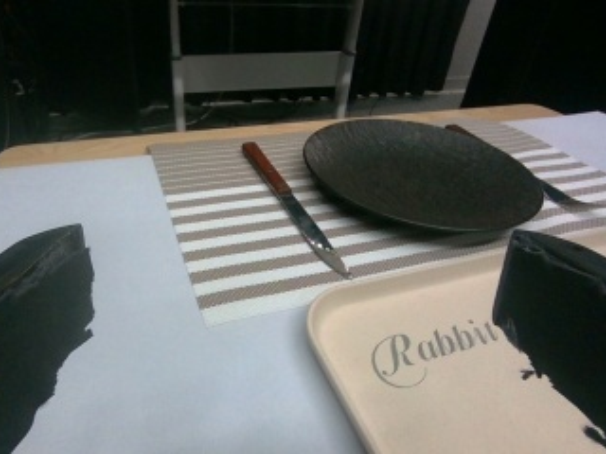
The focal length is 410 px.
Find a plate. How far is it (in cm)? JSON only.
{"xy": [413, 173], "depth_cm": 39.2}
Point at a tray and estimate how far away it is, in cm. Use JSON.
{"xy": [423, 364], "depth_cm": 22.3}
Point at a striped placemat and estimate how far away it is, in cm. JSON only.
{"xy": [258, 271], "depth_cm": 28.1}
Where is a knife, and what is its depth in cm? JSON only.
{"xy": [313, 235], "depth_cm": 31.4}
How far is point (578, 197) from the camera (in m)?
0.387
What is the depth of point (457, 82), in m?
2.671
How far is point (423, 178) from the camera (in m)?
0.384
